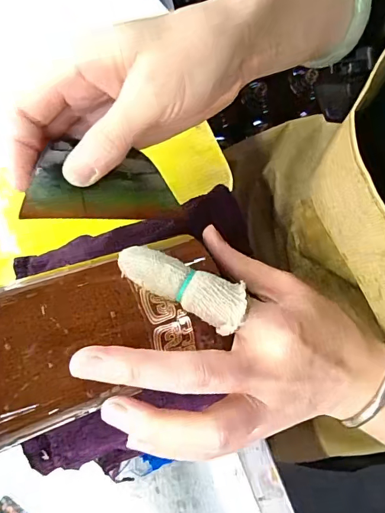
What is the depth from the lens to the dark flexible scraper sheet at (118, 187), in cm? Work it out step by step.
Edges: (20, 207), (181, 208)
True span across the view ≈ 9.0 cm
Apparent span = √((181 - 20)² + (208 - 207)²) = 161 px
Focal length ≈ 400 px
Distance from the camera = focal length × true span / apparent span = 400 × 9.0 / 161 = 22.4 cm
